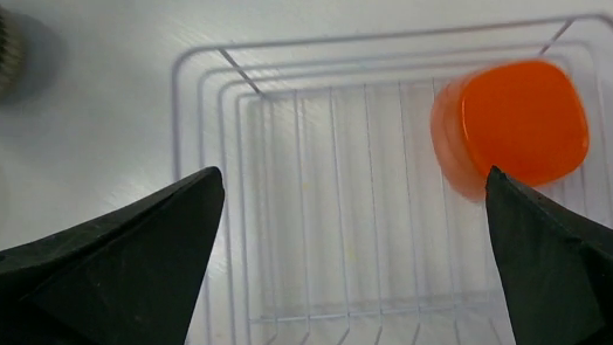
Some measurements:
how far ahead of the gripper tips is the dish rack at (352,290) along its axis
Something like 6.4 cm.
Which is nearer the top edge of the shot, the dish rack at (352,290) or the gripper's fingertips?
The gripper's fingertips are nearer the top of the shot than the dish rack at (352,290).
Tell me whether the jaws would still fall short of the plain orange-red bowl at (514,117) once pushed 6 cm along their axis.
yes
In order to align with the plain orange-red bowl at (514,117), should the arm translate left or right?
right
